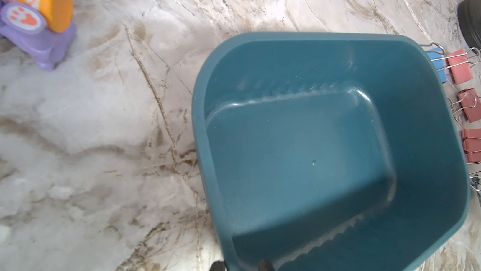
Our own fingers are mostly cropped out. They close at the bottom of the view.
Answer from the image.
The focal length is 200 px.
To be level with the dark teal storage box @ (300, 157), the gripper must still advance 0.108 m.
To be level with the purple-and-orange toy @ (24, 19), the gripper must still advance 0.054 m.
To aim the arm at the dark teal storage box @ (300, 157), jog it 0.054 m to the right and 0.000 m up.
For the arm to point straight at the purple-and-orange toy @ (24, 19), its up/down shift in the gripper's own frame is 0.100 m up.
